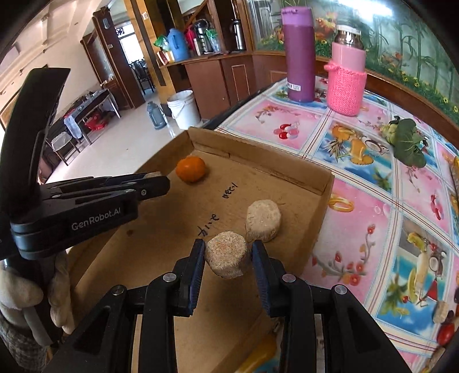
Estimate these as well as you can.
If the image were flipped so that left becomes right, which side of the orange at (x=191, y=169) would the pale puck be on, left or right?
Left
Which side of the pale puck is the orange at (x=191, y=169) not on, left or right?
Right
